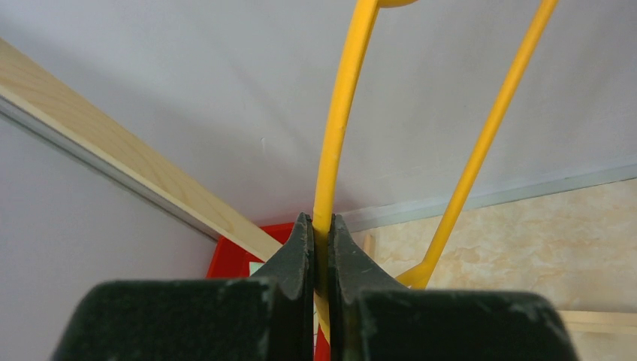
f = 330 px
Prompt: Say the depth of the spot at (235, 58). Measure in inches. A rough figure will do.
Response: about 16 inches

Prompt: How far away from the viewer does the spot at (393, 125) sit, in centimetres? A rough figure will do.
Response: about 47 centimetres

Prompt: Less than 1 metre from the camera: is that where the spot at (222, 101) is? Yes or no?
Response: yes

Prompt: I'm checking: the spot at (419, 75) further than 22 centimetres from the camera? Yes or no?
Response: yes

